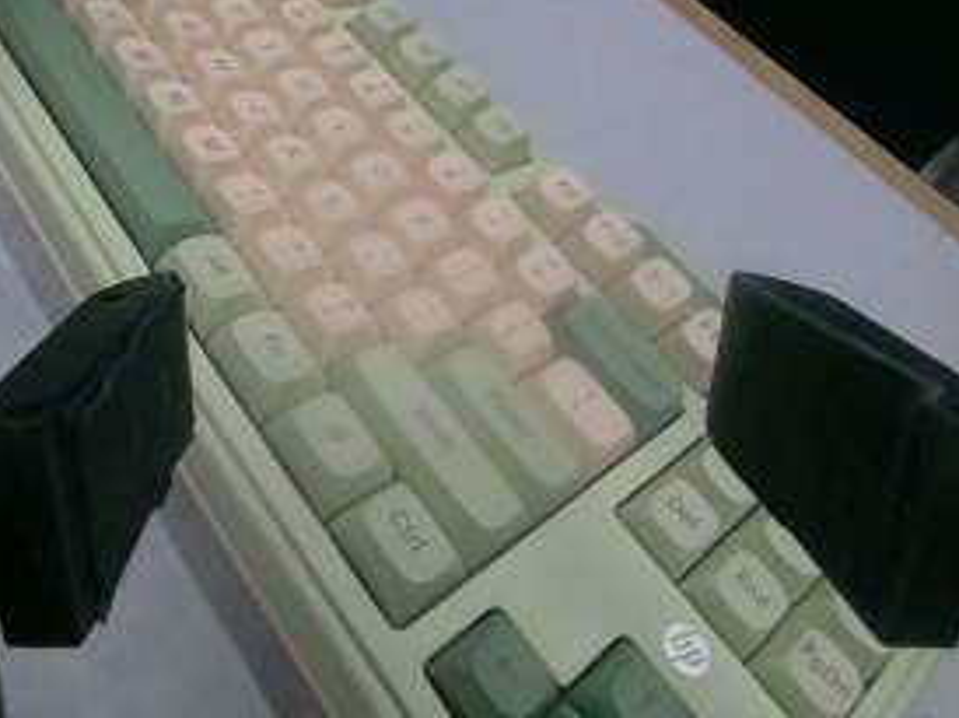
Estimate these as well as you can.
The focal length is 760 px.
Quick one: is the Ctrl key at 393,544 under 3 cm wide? Yes
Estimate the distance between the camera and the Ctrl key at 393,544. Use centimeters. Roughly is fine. That's 14 cm.
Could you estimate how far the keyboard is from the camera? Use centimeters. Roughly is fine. Roughly 15 cm.
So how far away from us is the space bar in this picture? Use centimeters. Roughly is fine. Looks like 18 cm.
